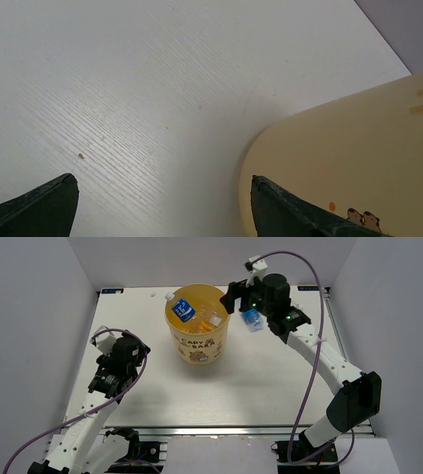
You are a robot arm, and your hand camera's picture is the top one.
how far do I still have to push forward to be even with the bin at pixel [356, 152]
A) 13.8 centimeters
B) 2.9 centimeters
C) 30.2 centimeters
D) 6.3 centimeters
D) 6.3 centimeters
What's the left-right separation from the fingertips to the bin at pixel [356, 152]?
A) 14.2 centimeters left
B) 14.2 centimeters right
B) 14.2 centimeters right
